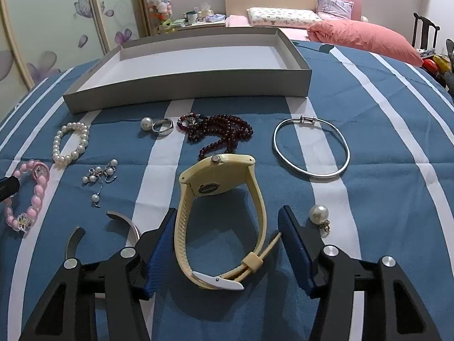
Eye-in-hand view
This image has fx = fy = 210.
Considering the location of the grey box tray @ [217, 61], what displacement along the camera's left/right, up/down and forward/back would the pearl @ [318, 214] need to reach it?
A) left 0.08 m; down 0.18 m; forward 0.18 m
B) right 0.08 m; down 0.18 m; forward 0.18 m
C) left 0.08 m; up 0.18 m; forward 0.18 m
D) right 0.08 m; up 0.18 m; forward 0.18 m
-> C) left 0.08 m; up 0.18 m; forward 0.18 m
Would carrying the grey box tray @ [217, 61] to the cream watch @ [216, 174] move it farther from the camera or closer to the camera?
A) farther
B) closer
-> B) closer
Which horizontal direction in the frame leads the cream watch @ [216, 174] to the pearl @ [318, 214]?
A) left
B) right
-> B) right
Quick check: is the cream watch @ [216, 174] narrow enough for fingers that open to 0.073 m?
A) Yes
B) No
-> A) Yes
I need the image direction: is the cream watch @ [216, 174] up or down from the grey box tray @ [217, 61] in this shot?
A) down
B) up
-> A) down
